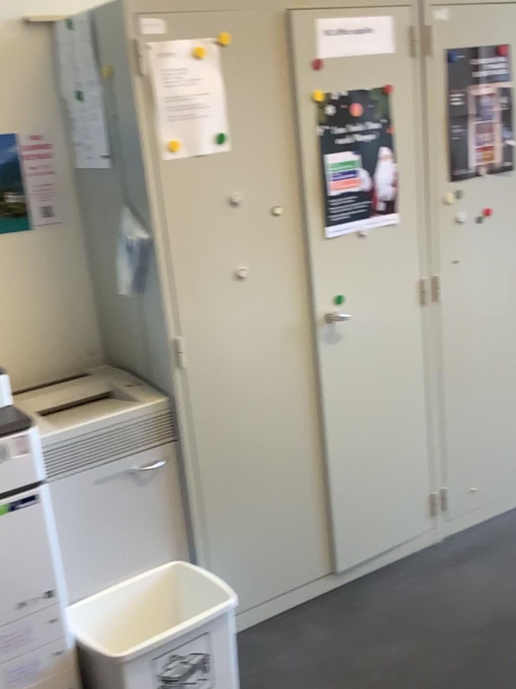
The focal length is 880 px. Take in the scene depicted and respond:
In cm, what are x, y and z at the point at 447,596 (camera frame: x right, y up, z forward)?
(63, -83, 290)

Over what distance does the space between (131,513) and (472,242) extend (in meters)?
1.50

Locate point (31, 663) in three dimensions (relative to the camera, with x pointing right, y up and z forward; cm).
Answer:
(-57, -81, 222)

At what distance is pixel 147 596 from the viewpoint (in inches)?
102

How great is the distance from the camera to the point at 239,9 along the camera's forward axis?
2457mm

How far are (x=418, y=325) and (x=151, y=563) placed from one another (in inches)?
46.6

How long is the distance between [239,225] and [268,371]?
1.51 feet

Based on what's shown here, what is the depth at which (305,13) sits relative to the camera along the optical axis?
2542mm

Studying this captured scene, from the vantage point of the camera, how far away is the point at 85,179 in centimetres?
279

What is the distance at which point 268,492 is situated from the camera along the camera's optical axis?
279cm

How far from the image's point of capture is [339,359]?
2.84 meters

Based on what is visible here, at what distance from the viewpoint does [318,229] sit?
270 centimetres

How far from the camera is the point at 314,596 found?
2940 millimetres

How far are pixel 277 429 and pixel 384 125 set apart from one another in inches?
40.0

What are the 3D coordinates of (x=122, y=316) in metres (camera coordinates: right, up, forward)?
(-0.42, 0.08, 2.75)

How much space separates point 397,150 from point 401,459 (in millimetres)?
1049

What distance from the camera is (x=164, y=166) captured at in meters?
2.41

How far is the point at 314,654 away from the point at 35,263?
1.49 m
